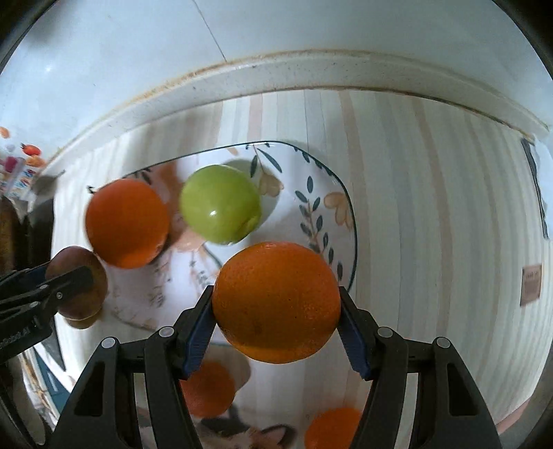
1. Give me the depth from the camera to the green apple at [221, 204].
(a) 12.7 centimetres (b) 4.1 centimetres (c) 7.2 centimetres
(a) 12.7 centimetres
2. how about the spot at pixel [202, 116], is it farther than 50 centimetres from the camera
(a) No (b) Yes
(a) No
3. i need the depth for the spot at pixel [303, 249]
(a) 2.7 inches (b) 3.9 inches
(b) 3.9 inches
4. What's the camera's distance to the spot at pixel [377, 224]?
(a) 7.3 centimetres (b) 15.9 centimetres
(b) 15.9 centimetres
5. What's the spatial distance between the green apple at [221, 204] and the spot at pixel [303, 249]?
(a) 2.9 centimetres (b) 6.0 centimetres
(b) 6.0 centimetres
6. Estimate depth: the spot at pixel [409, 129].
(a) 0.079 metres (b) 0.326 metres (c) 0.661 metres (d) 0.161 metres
(d) 0.161 metres
